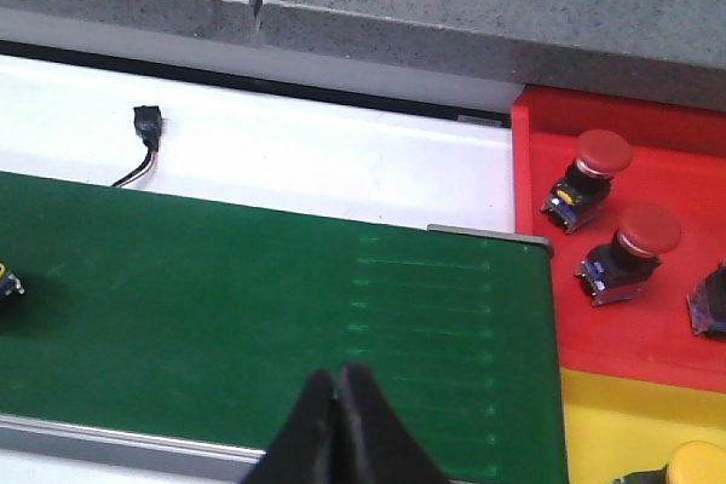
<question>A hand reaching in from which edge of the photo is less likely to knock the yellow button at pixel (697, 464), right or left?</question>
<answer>left</answer>
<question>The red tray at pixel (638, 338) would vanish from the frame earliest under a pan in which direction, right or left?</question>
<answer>left</answer>
